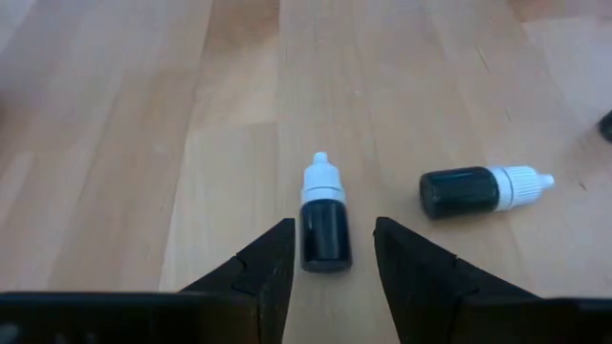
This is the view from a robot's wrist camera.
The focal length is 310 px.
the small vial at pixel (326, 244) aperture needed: 1.7 cm
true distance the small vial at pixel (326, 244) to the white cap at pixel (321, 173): 2.8 cm
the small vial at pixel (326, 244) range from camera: 10.8 cm
